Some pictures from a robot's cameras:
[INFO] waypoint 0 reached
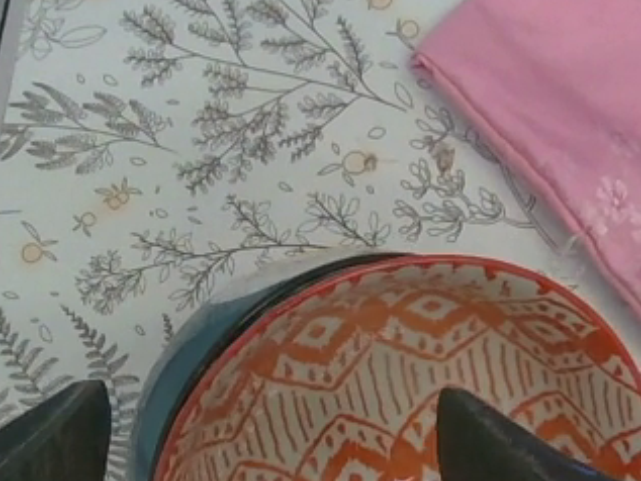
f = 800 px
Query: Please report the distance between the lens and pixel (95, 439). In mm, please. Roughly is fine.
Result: 135 millimetres.
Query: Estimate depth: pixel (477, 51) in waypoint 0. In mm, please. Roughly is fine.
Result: 286 millimetres.
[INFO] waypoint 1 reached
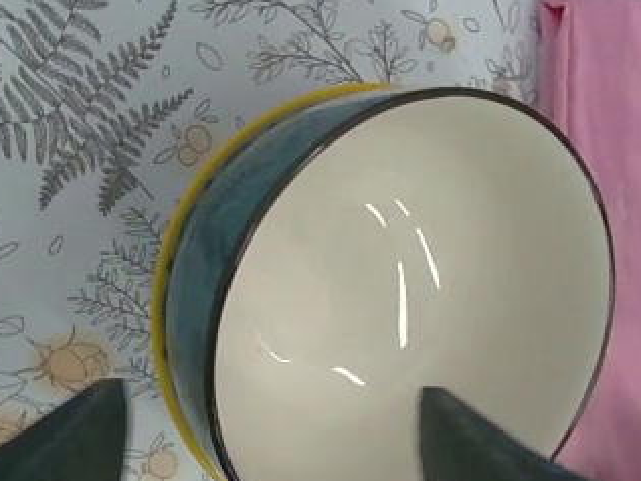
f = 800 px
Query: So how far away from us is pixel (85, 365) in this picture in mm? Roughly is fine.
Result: 252 millimetres.
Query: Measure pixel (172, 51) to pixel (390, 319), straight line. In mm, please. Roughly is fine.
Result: 111 millimetres.
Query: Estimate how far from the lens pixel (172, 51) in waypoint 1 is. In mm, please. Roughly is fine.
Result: 259 millimetres.
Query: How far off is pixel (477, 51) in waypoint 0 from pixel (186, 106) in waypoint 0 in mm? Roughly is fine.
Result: 112 millimetres.
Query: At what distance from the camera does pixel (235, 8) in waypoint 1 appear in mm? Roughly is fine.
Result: 265 millimetres.
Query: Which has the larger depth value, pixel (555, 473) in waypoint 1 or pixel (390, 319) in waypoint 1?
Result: Pixel (390, 319) in waypoint 1.
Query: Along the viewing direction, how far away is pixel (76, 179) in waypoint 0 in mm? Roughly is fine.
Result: 318 millimetres.
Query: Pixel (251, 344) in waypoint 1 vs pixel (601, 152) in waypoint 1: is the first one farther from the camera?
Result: No.
